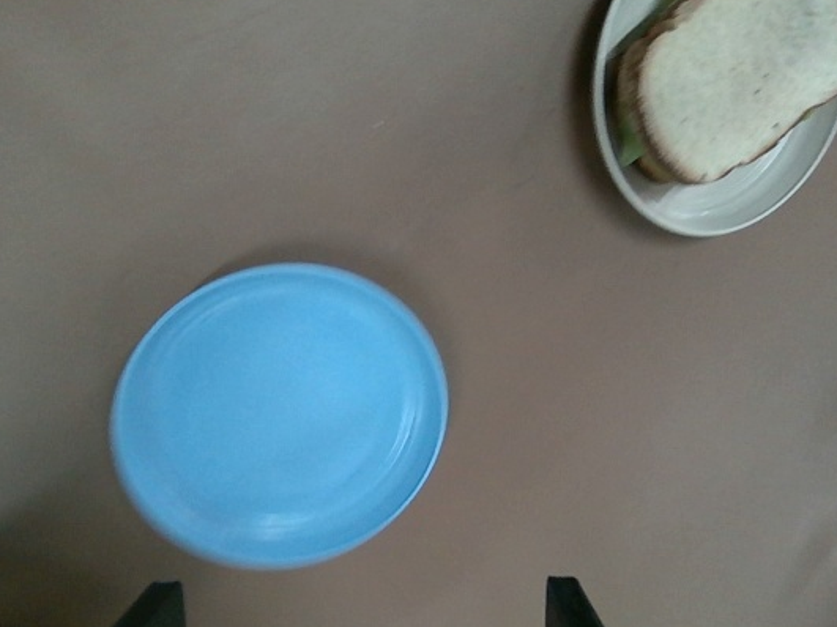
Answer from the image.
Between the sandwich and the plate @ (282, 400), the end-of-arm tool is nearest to the plate.
